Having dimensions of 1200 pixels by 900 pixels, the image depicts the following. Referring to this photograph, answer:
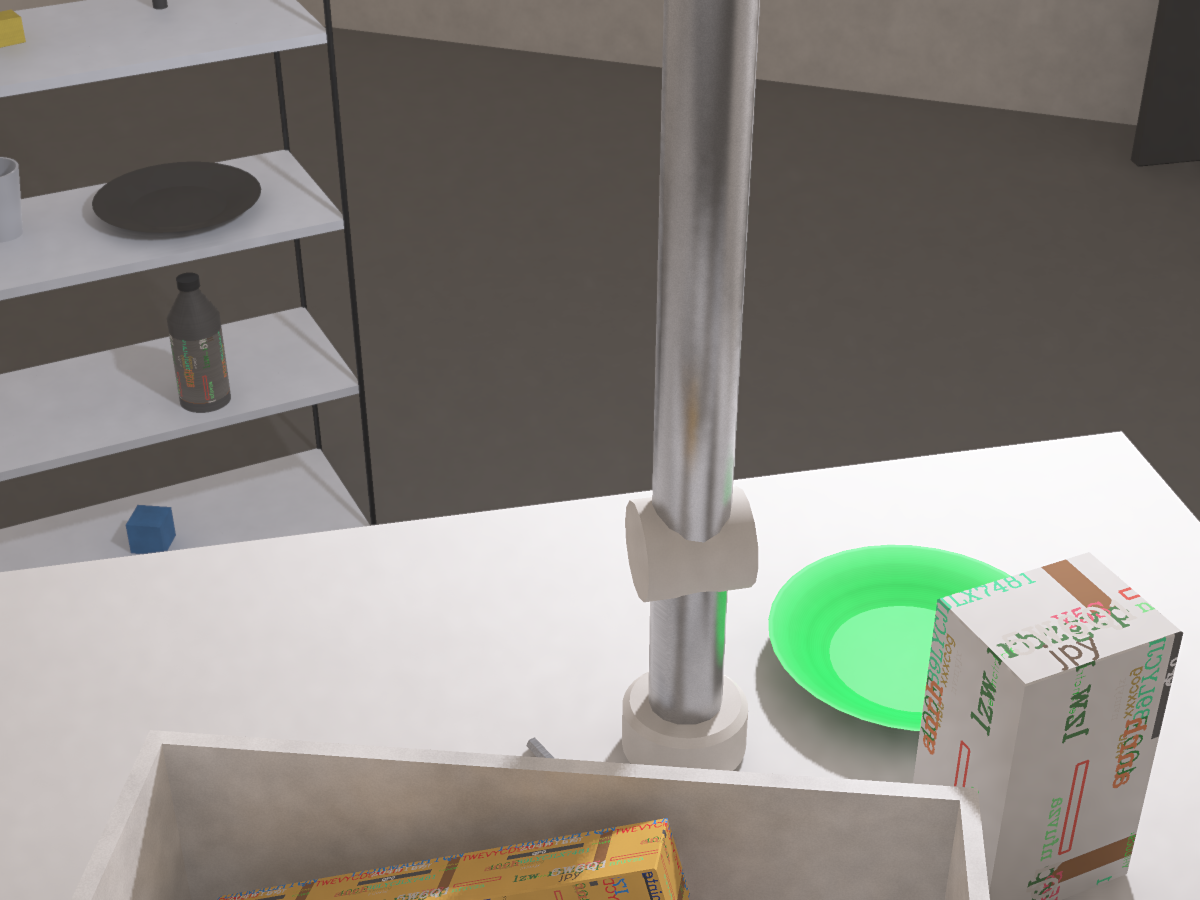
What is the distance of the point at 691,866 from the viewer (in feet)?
2.668

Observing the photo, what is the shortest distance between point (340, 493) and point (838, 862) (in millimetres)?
1934

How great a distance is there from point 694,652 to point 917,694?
0.548ft

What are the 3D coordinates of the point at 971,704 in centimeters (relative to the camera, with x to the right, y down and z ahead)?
(17.5, 12.0, 82.2)

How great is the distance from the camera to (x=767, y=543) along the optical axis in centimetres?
113.5

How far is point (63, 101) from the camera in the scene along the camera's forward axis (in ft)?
13.140

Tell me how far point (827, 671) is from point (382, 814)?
313 millimetres

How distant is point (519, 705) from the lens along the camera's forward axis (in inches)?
39.54

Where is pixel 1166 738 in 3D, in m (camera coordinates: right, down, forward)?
(0.318, 0.162, 0.980)

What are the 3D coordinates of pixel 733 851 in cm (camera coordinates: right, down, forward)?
(6.2, 18.5, 80.5)

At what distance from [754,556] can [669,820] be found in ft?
0.486

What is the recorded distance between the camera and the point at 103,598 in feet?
3.569

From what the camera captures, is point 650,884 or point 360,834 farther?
point 360,834

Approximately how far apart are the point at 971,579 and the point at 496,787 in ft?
1.304

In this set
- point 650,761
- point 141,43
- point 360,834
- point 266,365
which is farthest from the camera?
point 266,365

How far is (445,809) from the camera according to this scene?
0.809 metres

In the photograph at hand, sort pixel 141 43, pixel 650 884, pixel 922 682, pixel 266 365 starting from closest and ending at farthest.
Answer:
pixel 650 884 < pixel 922 682 < pixel 141 43 < pixel 266 365

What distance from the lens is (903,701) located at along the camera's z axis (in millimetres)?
1001

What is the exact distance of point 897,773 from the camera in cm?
95.7

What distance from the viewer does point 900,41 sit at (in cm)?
395.2

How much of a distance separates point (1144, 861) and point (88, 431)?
1749mm

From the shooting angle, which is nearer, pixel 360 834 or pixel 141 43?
pixel 360 834

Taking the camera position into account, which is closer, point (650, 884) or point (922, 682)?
point (650, 884)
